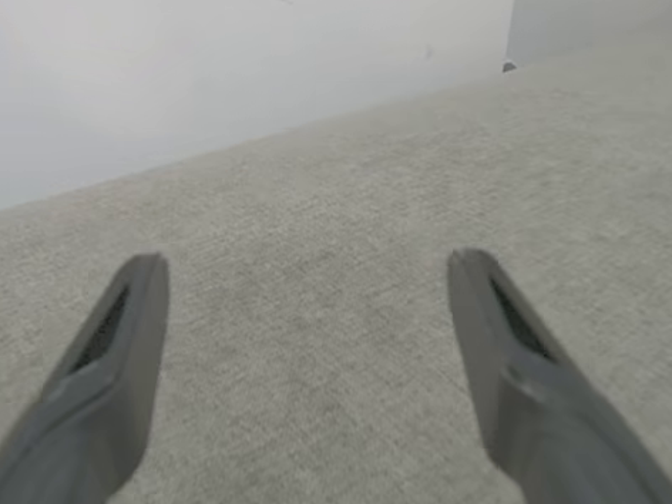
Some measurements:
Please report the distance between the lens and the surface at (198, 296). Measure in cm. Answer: It's roughly 21.4cm from the lens.
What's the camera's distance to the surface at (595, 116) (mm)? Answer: Close to 335mm.
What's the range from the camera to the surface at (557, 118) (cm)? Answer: 33.2cm or so.
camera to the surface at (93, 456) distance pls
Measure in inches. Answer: 3.0in.
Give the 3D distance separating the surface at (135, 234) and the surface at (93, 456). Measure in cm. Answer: About 17.8cm apart.
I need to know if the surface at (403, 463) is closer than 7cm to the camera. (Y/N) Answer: N
